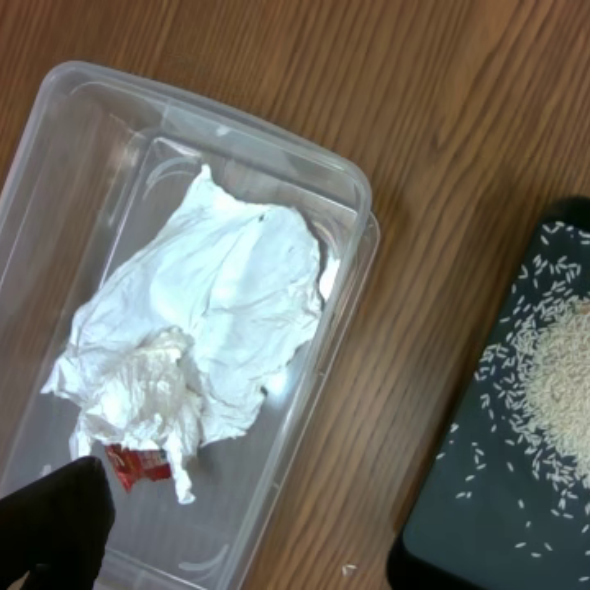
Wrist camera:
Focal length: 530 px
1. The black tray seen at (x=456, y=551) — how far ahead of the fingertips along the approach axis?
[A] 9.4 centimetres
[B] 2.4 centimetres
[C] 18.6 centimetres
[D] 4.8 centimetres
[C] 18.6 centimetres
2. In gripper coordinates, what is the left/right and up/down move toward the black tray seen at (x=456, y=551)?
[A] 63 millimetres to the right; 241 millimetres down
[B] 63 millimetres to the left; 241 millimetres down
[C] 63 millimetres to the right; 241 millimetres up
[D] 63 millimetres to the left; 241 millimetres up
[A] 63 millimetres to the right; 241 millimetres down
